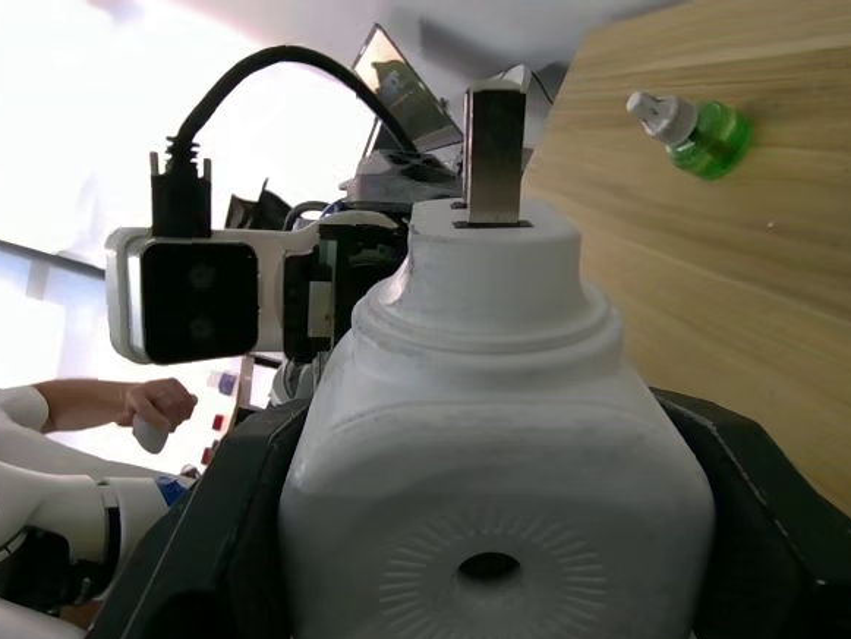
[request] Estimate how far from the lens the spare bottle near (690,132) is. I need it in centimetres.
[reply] 37.0 cm
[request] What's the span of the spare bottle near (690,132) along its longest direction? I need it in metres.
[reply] 0.082 m
